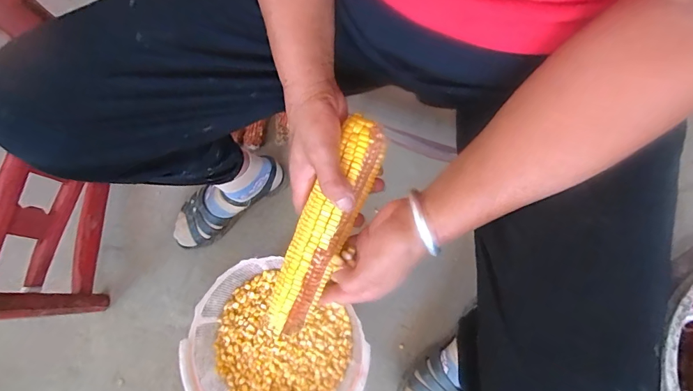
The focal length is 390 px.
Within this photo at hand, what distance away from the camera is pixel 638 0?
246mm

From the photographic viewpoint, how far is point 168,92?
0.334m

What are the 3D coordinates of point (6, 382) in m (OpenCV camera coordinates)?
(-0.592, 0.325, 0.674)

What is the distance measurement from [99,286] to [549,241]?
2.440ft

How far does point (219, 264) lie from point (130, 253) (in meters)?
0.171

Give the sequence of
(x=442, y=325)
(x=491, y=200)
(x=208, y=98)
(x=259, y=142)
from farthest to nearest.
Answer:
1. (x=259, y=142)
2. (x=442, y=325)
3. (x=208, y=98)
4. (x=491, y=200)

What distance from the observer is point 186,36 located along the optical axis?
33.2 centimetres

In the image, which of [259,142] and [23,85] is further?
[259,142]

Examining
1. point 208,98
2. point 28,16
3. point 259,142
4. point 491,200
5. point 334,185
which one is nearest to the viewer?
point 491,200

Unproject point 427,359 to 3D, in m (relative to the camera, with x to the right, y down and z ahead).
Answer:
(0.136, 0.277, 0.655)

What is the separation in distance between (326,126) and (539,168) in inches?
6.57

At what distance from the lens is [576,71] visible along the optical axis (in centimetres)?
26.1

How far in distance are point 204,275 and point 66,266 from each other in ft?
0.835

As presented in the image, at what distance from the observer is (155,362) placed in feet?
2.280

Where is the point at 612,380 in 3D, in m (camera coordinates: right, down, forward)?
(0.154, 0.107, 0.224)

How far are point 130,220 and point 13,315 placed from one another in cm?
25.2

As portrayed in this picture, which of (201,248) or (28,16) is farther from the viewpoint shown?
(201,248)

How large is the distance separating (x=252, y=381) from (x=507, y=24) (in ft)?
2.075

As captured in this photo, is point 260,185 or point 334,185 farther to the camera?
point 260,185

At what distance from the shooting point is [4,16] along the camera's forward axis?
0.495 meters

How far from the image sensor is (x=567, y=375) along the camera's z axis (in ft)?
0.777

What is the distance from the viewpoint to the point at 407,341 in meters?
0.700

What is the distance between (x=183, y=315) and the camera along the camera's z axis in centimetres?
71.4
